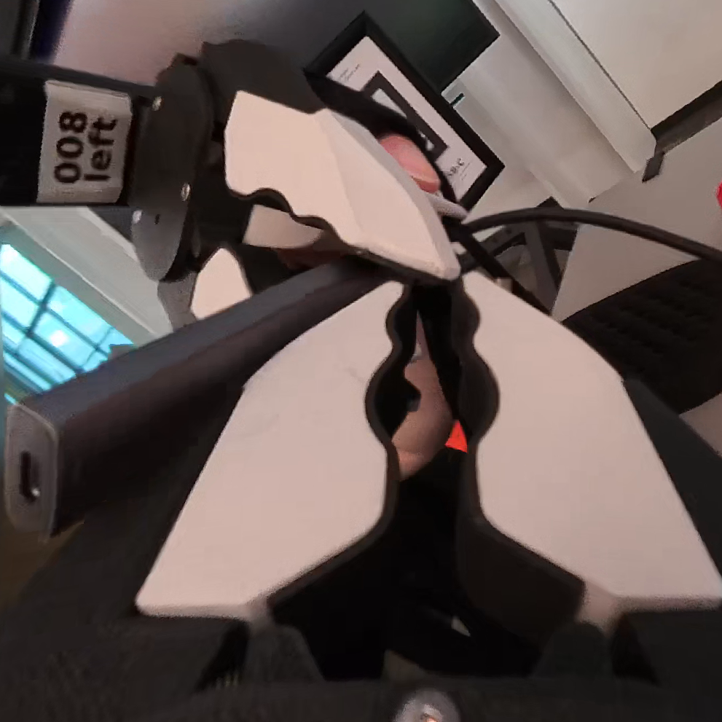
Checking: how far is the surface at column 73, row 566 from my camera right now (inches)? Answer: ~3.0 inches
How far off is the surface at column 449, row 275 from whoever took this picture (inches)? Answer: ~4.8 inches
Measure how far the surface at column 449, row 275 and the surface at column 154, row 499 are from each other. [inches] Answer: ~2.8 inches
